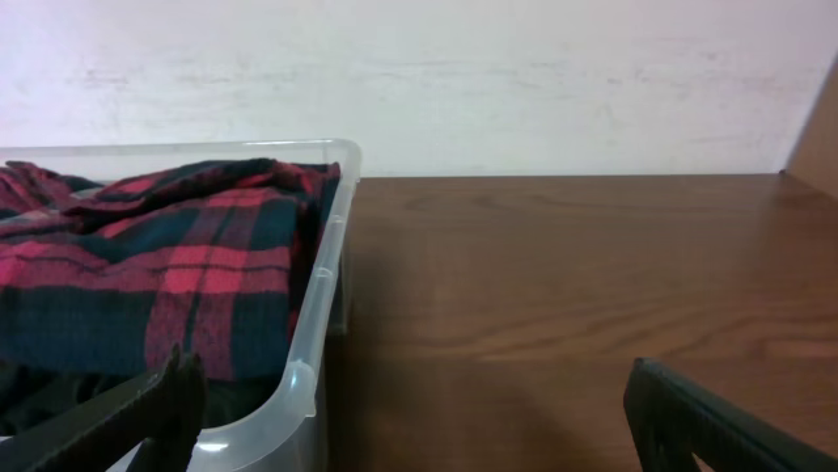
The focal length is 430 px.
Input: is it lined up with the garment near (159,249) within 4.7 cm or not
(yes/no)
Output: no
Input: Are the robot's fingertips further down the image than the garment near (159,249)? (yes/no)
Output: yes
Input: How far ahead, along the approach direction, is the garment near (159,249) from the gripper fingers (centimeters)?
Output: 8.5
